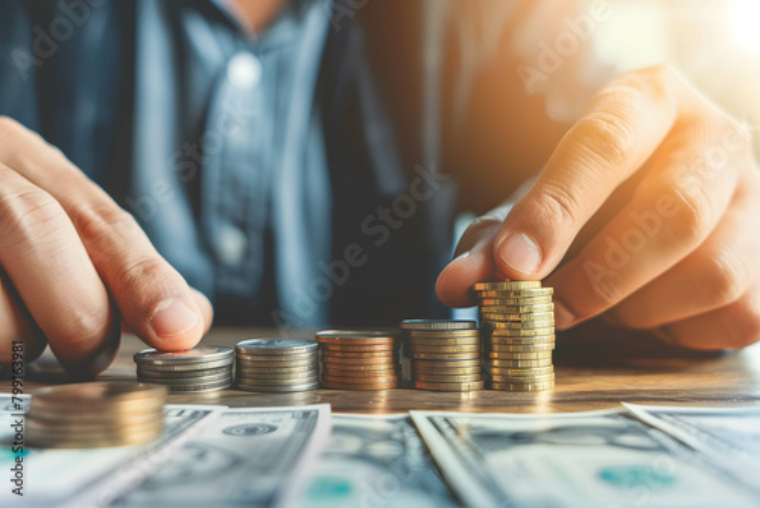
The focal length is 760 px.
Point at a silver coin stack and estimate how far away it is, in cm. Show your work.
Location: (187, 368)
Opposite edges: (137, 368), (231, 368)
Size in the image = 231 - 137 = 94 px
Real size ≈ 2.5 cm
Depth = focal length · real size / size in the image = 760 · 2.5 / 94 = 20.2 cm
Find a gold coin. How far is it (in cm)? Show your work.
Location: (356, 338)
Opposite edges: (316, 336), (397, 338)
Size in the image = √((397 - 316)² + (338 - 336)²) = 81 px
Real size ≈ 2.1 cm
Depth = focal length · real size / size in the image = 760 · 2.1 / 81 = 19.7 cm
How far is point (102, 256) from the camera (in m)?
0.210
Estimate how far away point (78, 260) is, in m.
0.201
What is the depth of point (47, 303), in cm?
19.9
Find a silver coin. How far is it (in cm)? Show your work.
Location: (187, 367)
Opposite edges: (139, 368), (233, 362)
Size in the image = √((233 - 139)² + (368 - 362)²) = 94 px
Real size ≈ 2.5 cm
Depth = focal length · real size / size in the image = 760 · 2.5 / 94 = 20.2 cm
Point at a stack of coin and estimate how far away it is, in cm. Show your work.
Location: (95, 415)
Opposite edges: (26, 420), (161, 409)
Size in the image = √((161 - 26)² + (420 - 409)²) = 135 px
Real size ≈ 2.7 cm
Depth = focal length · real size / size in the image = 760 · 2.7 / 135 = 15.2 cm
